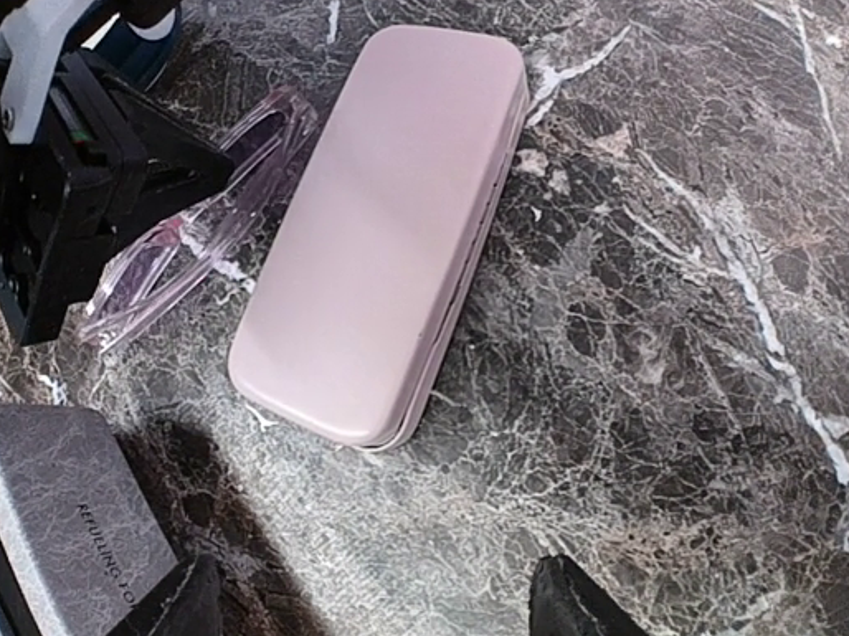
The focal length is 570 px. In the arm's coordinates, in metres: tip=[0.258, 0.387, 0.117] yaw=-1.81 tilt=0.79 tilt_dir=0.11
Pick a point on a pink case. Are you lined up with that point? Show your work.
Pink case: pixel (346, 331)
Going straight down, the gripper lands at: (472, 523)
Gap right in the image ≈ -0.036 m
Gap up in the image ≈ 0.066 m
Image right, in the arm's axes = (cos(yaw), sin(yaw)) = (cos(-1.81), sin(-1.81)) = (-0.237, -0.972)
Image up, in the arm's axes = (-sin(yaw), cos(yaw)) = (0.972, -0.237)
Move = gap right * image right + gap up * image up = -0.036 * (-0.237, -0.972) + 0.066 * (0.972, -0.237) = (0.073, 0.019) m
Target = tip + move = (0.258, 0.387) + (0.073, 0.019) = (0.331, 0.406) m
Distance to move = sqrt(0.073^2 + 0.019^2) = 0.075 m
Lined up (within 0.02 m)? 0.075 >= 0.02, so no
